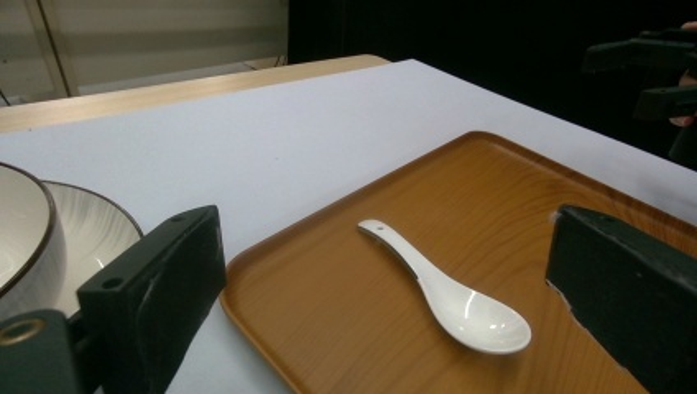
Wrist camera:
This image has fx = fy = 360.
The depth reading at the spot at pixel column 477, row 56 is 1089 mm.
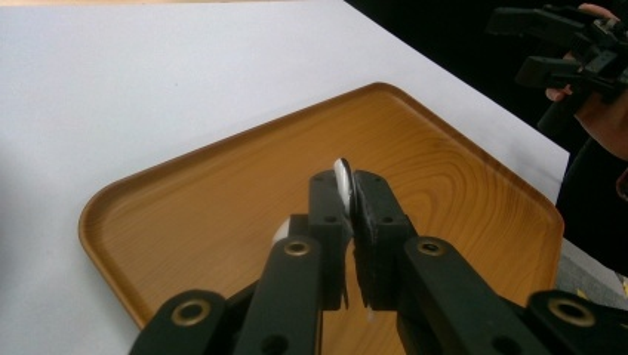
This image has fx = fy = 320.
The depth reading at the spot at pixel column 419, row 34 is 986 mm.
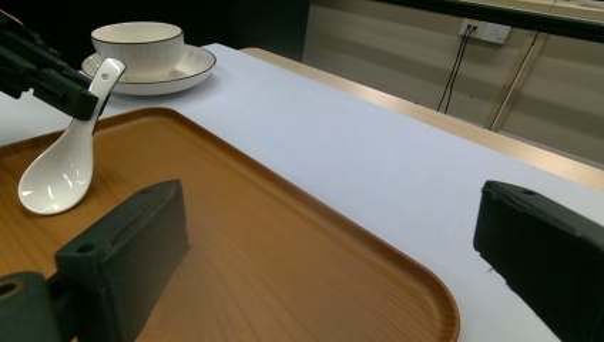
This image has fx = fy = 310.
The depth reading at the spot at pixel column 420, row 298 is 200 mm.
